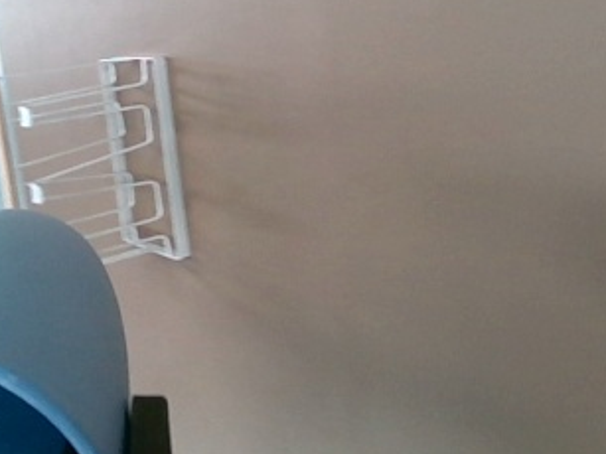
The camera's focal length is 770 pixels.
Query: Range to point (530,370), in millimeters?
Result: roughly 550 millimeters
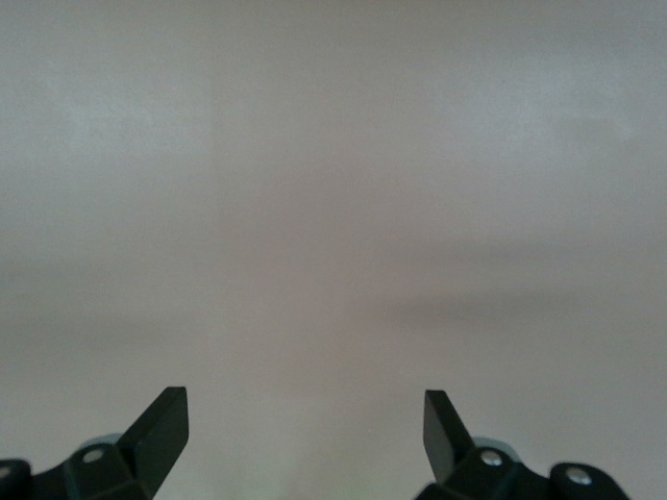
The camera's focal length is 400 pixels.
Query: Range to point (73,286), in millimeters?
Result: roughly 555 millimeters
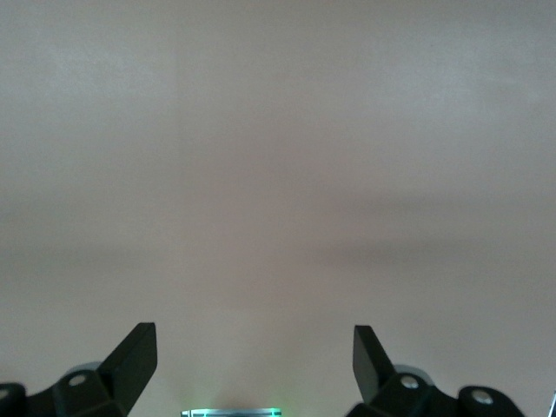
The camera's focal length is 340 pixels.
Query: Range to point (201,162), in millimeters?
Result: roughly 531 millimeters
